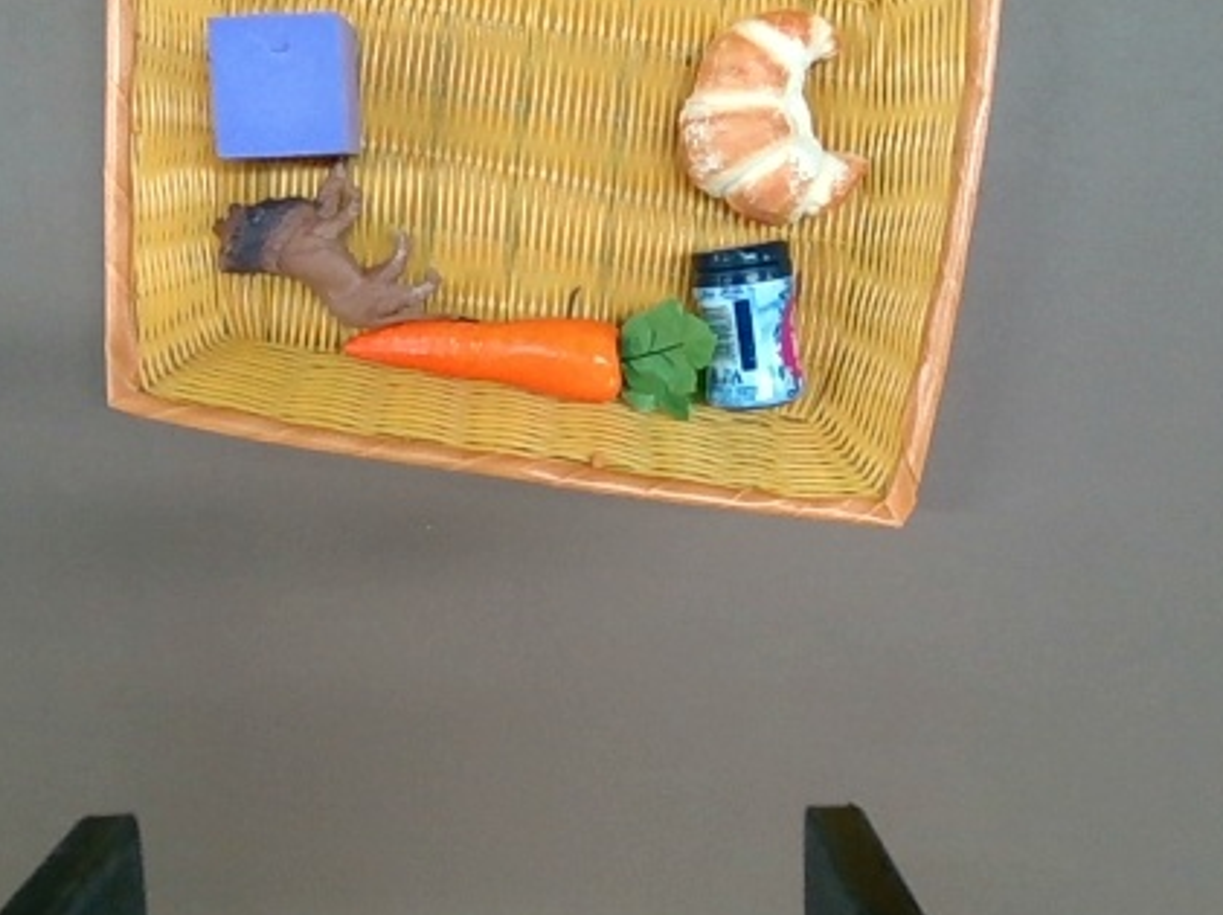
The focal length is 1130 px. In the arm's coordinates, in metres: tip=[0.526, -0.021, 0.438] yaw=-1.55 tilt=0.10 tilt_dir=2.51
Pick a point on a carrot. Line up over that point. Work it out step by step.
Carrot: pixel (562, 355)
Going straight down, the gripper lands at: (570, 383)
Error right in the image ≈ -0.004 m
Error up in the image ≈ 0.014 m
Image right, in the arm's axes = (cos(yaw), sin(yaw)) = (cos(-1.55), sin(-1.55)) = (0.021, -1.000)
Image up, in the arm's axes = (-sin(yaw), cos(yaw)) = (1.000, 0.021)
Move = error right * image right + error up * image up = -0.004 * (0.021, -1.000) + 0.014 * (1.000, 0.021) = (0.014, 0.004) m
Target = tip + move = (0.526, -0.021) + (0.014, 0.004) = (0.540, -0.017) m
Distance to move = sqrt(0.014^2 + 0.004^2) = 0.015 m
Lined up already (within 0.02 m)? 0.015 < 0.02, so yes
